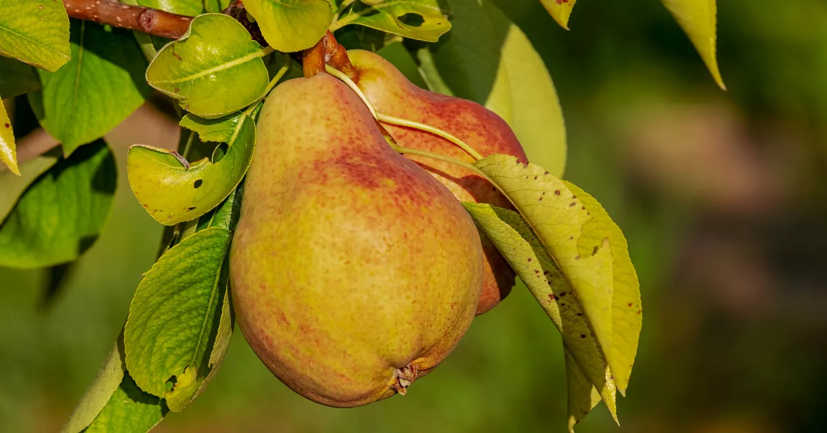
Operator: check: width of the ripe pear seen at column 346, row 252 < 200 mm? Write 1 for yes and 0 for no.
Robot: 1
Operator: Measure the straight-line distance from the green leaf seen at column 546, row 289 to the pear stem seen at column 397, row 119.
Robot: ~71 mm
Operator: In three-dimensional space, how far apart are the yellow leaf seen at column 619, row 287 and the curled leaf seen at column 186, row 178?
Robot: I'd say 129 mm.
